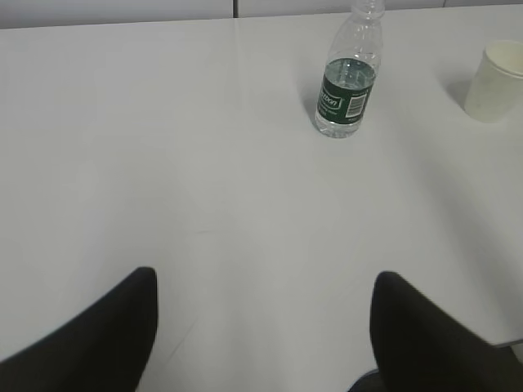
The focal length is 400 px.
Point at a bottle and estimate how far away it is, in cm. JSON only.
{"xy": [355, 53], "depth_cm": 42.3}
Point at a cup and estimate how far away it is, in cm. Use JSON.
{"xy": [496, 86], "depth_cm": 49.4}
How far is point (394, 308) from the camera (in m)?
0.102
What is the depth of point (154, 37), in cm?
63.1
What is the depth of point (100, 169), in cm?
45.6
